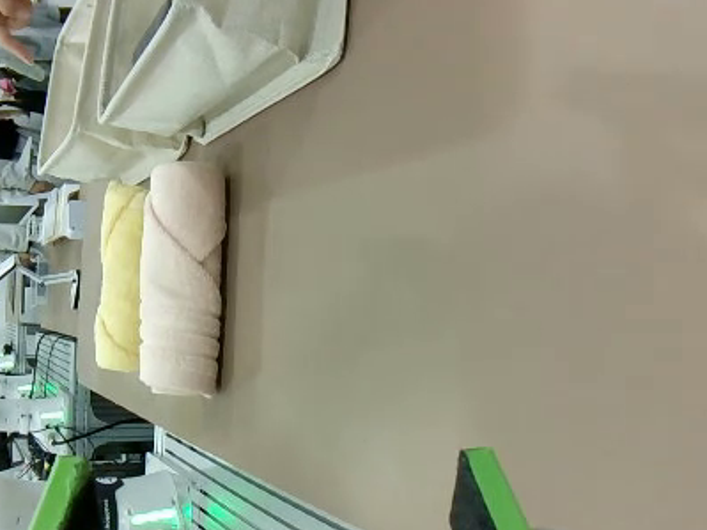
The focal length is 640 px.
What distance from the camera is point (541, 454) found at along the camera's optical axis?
0.283 m

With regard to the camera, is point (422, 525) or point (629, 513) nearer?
point (629, 513)

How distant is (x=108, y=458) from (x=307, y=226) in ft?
5.849

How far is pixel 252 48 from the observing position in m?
0.426

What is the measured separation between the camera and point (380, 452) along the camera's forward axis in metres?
0.381

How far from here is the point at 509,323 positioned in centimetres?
31.0

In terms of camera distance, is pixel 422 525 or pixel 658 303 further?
pixel 422 525

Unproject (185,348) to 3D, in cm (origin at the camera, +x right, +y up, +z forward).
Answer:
(-14.7, -7.3, 54.6)

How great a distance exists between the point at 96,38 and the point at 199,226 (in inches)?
10.68

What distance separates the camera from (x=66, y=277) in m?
2.197

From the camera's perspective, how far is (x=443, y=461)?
0.336m

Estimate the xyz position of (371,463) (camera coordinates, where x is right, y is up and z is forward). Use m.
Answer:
(0.012, -0.122, 0.386)

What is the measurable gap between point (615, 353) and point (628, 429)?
33mm

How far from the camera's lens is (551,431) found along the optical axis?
0.281 metres

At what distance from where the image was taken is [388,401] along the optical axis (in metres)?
0.379

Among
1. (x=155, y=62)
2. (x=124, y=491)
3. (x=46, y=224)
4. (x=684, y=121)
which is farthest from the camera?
(x=46, y=224)

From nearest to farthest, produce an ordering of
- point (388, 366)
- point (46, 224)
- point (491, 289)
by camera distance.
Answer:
1. point (491, 289)
2. point (388, 366)
3. point (46, 224)

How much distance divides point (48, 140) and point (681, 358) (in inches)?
34.78

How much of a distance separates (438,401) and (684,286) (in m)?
0.155

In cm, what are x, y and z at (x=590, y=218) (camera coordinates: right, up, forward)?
(10.7, 2.1, 27.6)

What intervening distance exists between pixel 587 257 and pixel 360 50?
23.7cm

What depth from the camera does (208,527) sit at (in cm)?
92.8

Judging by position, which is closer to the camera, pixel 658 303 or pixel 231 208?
pixel 658 303
